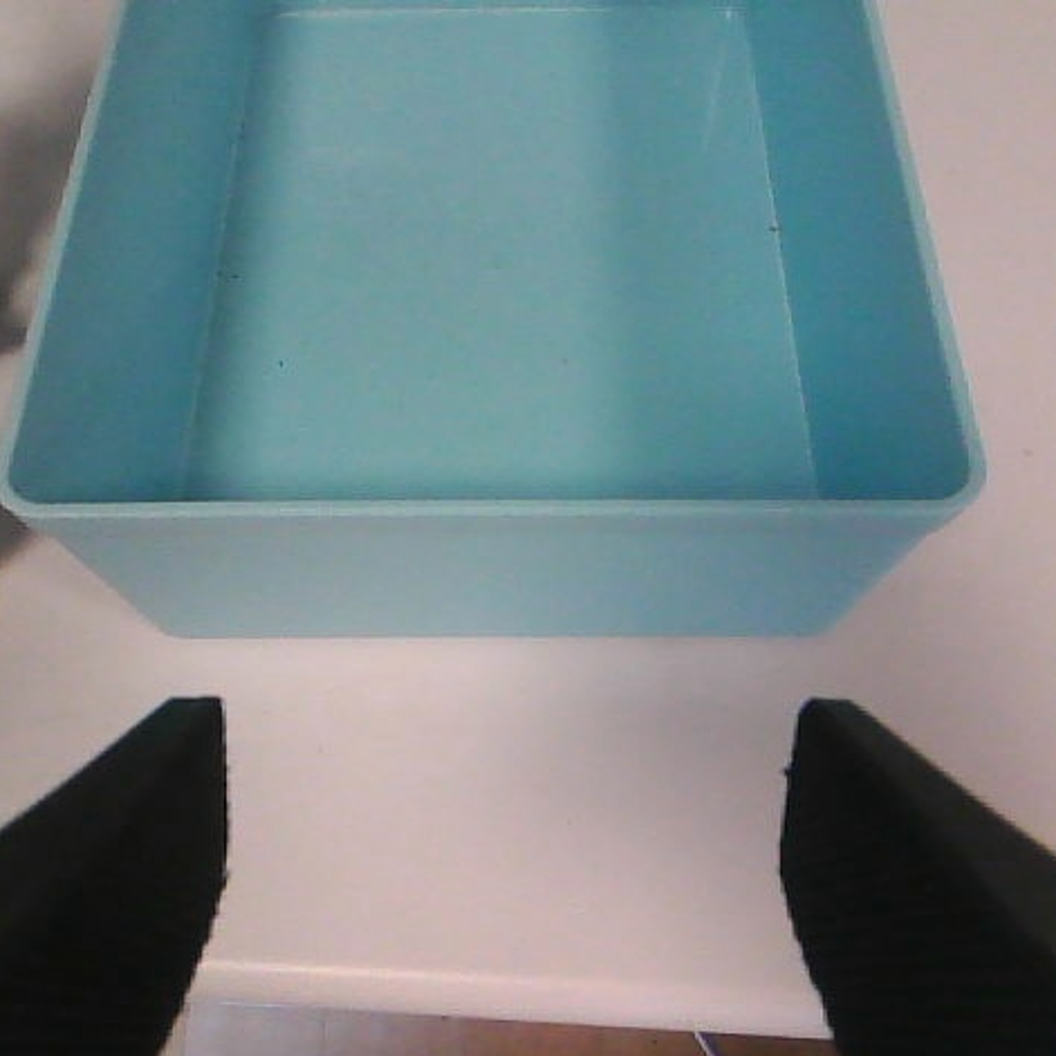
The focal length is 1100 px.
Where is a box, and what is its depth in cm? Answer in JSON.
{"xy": [460, 319], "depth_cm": 41.5}
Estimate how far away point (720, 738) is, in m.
0.353
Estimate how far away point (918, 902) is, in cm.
8.7
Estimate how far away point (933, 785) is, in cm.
9.5
